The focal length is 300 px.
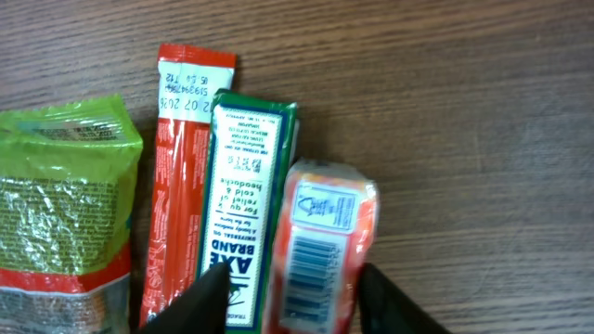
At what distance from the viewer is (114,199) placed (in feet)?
0.43

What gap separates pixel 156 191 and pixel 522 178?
0.16 meters

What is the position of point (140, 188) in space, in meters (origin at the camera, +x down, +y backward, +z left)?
(0.011, -0.145, 0.074)

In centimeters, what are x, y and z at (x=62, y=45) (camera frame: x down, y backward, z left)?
(-5.7, -14.2, 11.0)

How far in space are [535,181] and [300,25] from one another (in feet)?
0.41

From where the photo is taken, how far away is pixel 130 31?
13.8cm

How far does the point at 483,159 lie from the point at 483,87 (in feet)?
0.10

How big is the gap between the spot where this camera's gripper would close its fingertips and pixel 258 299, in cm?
3.1

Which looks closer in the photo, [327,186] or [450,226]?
[327,186]

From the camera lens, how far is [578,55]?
0.12 metres

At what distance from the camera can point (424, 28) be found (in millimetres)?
128

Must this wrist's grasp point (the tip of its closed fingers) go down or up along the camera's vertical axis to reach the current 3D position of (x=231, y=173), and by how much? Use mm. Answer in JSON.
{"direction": "up", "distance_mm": 32}

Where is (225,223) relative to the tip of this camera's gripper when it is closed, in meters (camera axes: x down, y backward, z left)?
(-0.013, -0.019, 0.026)

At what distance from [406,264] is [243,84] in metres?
0.11

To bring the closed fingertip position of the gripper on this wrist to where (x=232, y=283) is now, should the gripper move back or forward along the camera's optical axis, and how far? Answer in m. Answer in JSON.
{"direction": "forward", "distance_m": 0.021}

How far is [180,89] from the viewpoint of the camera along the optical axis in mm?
129

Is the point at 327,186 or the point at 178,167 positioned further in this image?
the point at 178,167

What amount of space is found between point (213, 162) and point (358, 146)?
63 mm

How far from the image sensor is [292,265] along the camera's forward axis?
0.287 feet

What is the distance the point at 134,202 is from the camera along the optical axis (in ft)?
0.48

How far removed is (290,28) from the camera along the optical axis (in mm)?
132

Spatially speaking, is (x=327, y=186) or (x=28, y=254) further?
(x=28, y=254)

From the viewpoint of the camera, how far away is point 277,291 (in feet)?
0.29

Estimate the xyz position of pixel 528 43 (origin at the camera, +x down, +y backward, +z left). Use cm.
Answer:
(-5.2, -12.5, -9.8)
